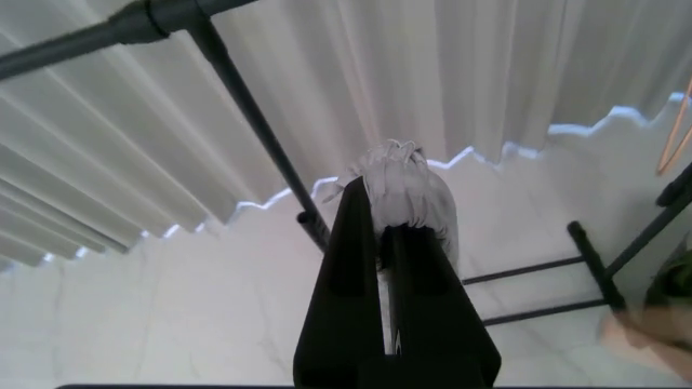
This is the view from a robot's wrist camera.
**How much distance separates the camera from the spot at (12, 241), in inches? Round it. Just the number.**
61

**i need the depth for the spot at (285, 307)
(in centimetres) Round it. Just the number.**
132

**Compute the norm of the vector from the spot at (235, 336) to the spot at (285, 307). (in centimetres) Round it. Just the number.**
22

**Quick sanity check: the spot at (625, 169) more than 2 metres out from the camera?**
nope

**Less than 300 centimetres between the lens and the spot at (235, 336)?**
yep

